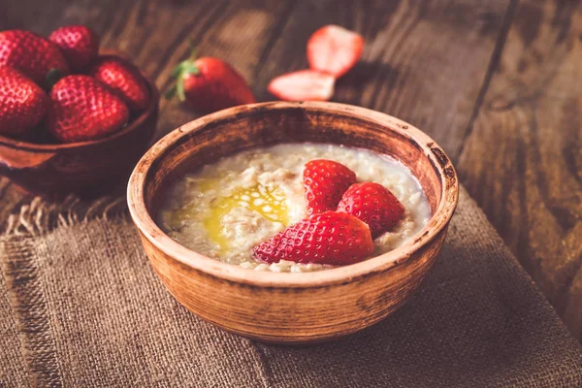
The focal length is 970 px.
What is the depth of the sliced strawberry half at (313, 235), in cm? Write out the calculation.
Endpoints: (255, 247), (374, 247)
Actual size ~ 4.9 cm
Size in pixels = 374 - 255 = 119 px
Distance = focal length * actual size / size in pixels = 970 * 4.9 / 119 = 39.9 cm
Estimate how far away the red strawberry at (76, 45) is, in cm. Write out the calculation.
Endpoints: (58, 28), (86, 66)
Actual size ~ 2.7 cm
Size in pixels = sqrt((86 - 58)**2 + (66 - 28)**2) = 47 px
Distance = focal length * actual size / size in pixels = 970 * 2.7 / 47 = 55.7 cm
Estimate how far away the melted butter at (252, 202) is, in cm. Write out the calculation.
Endpoints: (204, 229), (285, 195)
Actual size ~ 4.1 cm
Size in pixels = sqrt((285 - 204)**2 + (229 - 195)**2) = 88 px
Distance = focal length * actual size / size in pixels = 970 * 4.1 / 88 = 45.2 cm
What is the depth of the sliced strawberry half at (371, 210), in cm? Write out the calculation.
Endpoints: (347, 188), (396, 226)
Actual size ~ 2.7 cm
Size in pixels = sqrt((396 - 347)**2 + (226 - 188)**2) = 62 px
Distance = focal length * actual size / size in pixels = 970 * 2.7 / 62 = 42.2 cm
